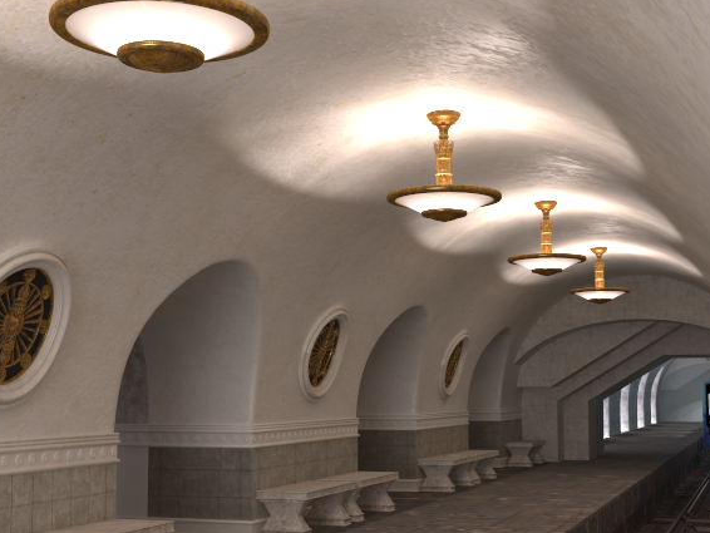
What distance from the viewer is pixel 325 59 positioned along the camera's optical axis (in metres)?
8.14

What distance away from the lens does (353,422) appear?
1506 centimetres

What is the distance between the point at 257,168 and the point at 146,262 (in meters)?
1.26

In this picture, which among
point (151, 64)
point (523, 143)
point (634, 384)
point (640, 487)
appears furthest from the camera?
point (634, 384)

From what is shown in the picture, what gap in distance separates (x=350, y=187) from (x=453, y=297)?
21.5 ft

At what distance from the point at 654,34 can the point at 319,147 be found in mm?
5774

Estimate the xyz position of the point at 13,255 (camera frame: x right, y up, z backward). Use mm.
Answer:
(-2375, 77, -7811)

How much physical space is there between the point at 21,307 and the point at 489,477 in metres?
13.5

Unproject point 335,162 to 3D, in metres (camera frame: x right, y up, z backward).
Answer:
(-0.18, 0.98, -10.51)

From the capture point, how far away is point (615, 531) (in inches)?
687

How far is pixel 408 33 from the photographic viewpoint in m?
7.59

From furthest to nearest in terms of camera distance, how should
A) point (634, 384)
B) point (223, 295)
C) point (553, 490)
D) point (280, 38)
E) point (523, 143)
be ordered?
point (634, 384), point (553, 490), point (223, 295), point (523, 143), point (280, 38)

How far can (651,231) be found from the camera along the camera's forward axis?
1530cm

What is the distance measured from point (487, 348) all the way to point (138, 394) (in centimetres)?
1166

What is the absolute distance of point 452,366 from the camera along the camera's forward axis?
1941cm

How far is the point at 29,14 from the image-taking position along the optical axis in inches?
249

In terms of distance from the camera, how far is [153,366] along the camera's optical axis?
12599 mm

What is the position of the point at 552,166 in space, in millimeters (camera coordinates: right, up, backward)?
(2112, 1072, -11860)

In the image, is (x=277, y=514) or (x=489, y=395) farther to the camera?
(x=489, y=395)

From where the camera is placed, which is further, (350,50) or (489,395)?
(489,395)

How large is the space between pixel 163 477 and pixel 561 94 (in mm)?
6685

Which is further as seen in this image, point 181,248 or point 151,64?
point 181,248

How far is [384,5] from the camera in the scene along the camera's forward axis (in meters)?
7.04
